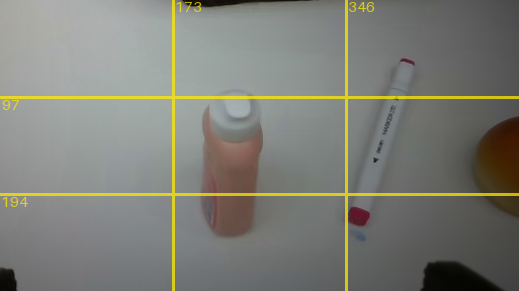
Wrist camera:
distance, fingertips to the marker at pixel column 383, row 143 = 30.8 cm
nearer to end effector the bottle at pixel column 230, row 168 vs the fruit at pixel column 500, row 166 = the bottle
